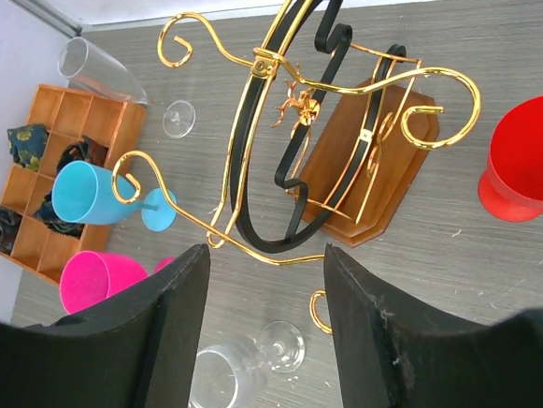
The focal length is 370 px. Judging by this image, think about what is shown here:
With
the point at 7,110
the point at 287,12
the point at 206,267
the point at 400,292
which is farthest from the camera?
the point at 7,110

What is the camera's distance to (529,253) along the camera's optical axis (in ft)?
1.325

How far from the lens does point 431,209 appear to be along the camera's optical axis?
452mm

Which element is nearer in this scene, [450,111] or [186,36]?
[450,111]

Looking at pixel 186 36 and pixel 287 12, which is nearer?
pixel 287 12

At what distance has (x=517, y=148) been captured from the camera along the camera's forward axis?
32.8 centimetres

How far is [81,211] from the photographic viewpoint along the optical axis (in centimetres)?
50.6

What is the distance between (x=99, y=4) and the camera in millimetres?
713

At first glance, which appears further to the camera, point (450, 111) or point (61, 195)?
point (61, 195)

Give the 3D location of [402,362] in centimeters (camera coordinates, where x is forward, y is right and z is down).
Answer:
(6.1, 2.2, 2.7)

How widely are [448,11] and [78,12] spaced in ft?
2.317

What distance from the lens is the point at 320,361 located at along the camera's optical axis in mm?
475

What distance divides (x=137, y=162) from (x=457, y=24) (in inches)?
21.24

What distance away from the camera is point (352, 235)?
472 mm

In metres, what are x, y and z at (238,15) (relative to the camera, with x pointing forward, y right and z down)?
(0.623, -0.055, -0.319)

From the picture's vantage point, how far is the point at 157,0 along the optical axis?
0.662m

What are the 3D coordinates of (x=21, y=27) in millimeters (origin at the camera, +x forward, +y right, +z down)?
(732, -502, -353)

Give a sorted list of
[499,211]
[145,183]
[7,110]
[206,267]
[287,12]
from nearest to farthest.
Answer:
[206,267], [287,12], [499,211], [145,183], [7,110]

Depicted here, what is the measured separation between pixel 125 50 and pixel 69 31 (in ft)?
0.636

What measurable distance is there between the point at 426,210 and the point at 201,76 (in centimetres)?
42.6

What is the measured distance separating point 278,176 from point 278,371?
1.000 ft

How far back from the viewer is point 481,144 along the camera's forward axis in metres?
0.441

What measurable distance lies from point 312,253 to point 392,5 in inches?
14.37
